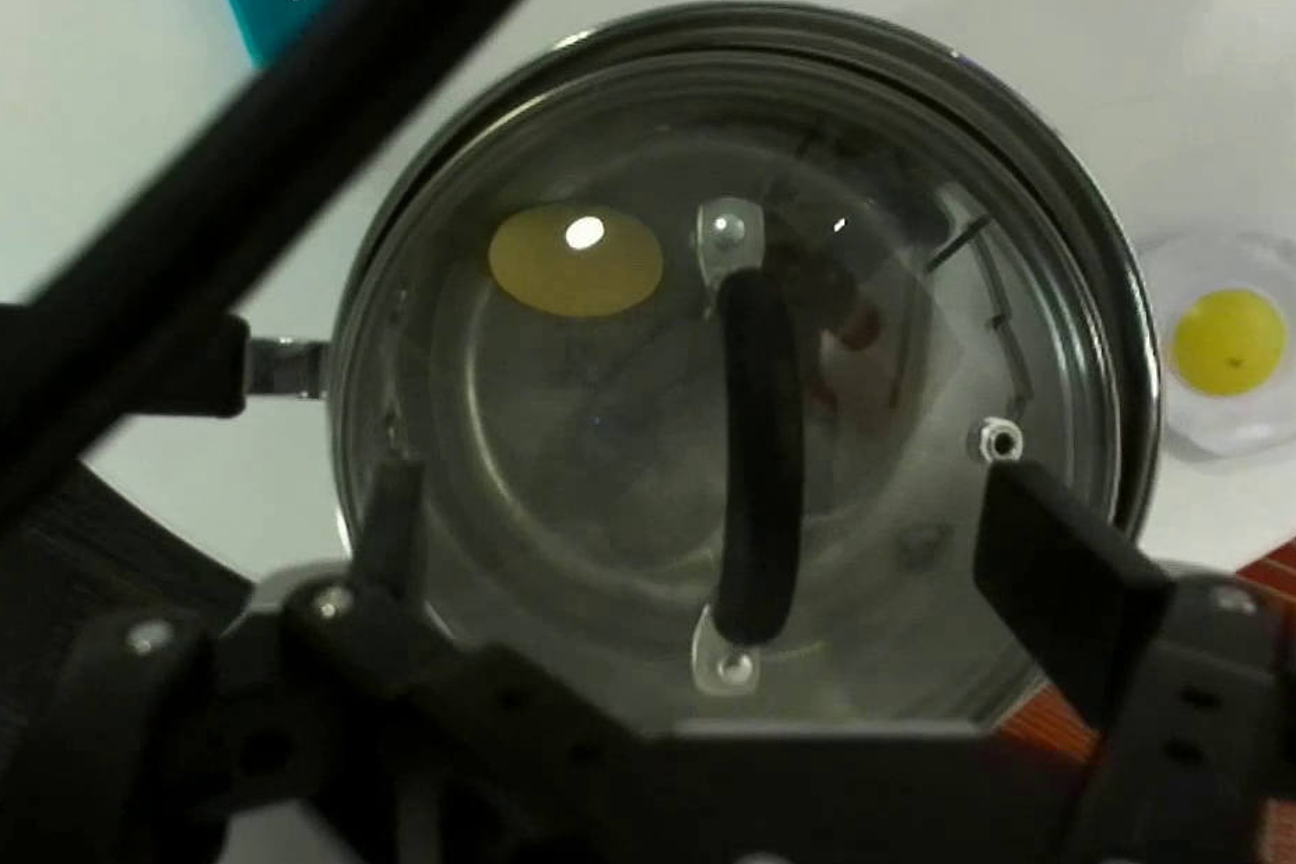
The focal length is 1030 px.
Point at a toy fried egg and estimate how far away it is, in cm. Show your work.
Location: (1232, 340)
Edge pixels: (1239, 234), (1271, 447)
Apparent size = √((1271 − 1239)² + (447 − 234)²) = 215 px
Physical size ≈ 6.4 cm
Depth = focal length × physical size ÷ apparent size = 1030 × 6.4 ÷ 215 = 30.7 cm
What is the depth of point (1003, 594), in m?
0.152
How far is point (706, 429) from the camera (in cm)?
30.3
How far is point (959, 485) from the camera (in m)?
0.256
